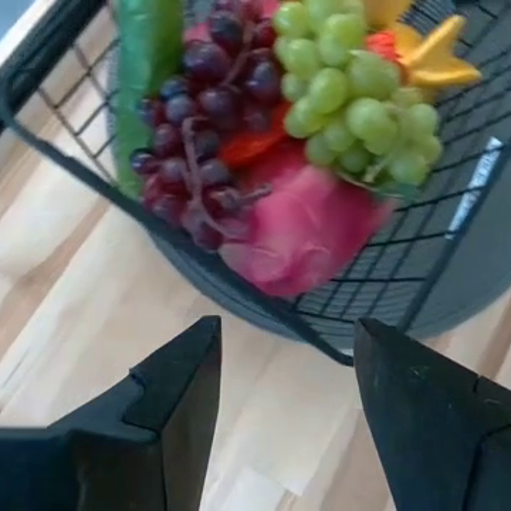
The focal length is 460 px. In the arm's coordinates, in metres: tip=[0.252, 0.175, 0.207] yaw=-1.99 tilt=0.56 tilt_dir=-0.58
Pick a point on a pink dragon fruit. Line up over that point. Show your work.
Pink dragon fruit: pixel (303, 226)
Going straight down, the gripper lands at: (239, 349)
Error right in the image ≈ 0.029 m
Error up in the image ≈ 0.065 m
Image right, in the arm's axes = (cos(yaw), sin(yaw)) = (cos(-1.99), sin(-1.99)) = (-0.407, -0.913)
Image up, in the arm's axes = (-sin(yaw), cos(yaw)) = (0.913, -0.407)
Move = error right * image right + error up * image up = 0.029 * (-0.407, -0.913) + 0.065 * (0.913, -0.407) = (0.048, -0.053) m
New position = tip + move = (0.252, 0.175) + (0.048, -0.053) = (0.300, 0.122) m
Distance to move = sqrt(0.048^2 + (-0.053)^2) = 0.072 m
Lined up already (within 0.02 m)? 0.072 >= 0.02, so no
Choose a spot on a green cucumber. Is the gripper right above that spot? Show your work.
Green cucumber: pixel (145, 41)
Going straight down, the gripper lands at: (239, 349)
Error right in the image ≈ -0.057 m
Error up in the image ≈ 0.154 m
Image right, in the arm's axes = (cos(yaw), sin(yaw)) = (cos(-1.99), sin(-1.99)) = (-0.407, -0.913)
Image up, in the arm's axes = (-sin(yaw), cos(yaw)) = (0.913, -0.407)
Move = error right * image right + error up * image up = -0.057 * (-0.407, -0.913) + 0.154 * (0.913, -0.407) = (0.164, -0.011) m
New position = tip + move = (0.252, 0.175) + (0.164, -0.011) = (0.416, 0.164) m
Distance to move = sqrt(0.164^2 + (-0.011)^2) = 0.164 m
Lined up (within 0.02 m)? 0.164 >= 0.02, so no
